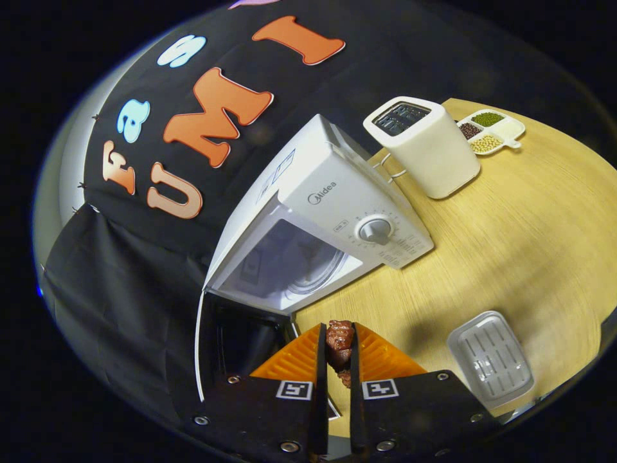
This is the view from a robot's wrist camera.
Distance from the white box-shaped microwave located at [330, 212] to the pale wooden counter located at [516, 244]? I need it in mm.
approx 260 mm
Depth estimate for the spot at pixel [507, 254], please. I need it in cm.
Roughly 18.6 cm.
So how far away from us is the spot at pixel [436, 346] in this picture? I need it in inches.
The camera is 8.3 in from the spot at pixel [436, 346].
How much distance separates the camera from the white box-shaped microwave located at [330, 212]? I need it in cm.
22.0 cm, roughly.
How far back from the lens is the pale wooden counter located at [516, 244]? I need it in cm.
17.8 cm from the camera.
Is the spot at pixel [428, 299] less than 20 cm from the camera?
No
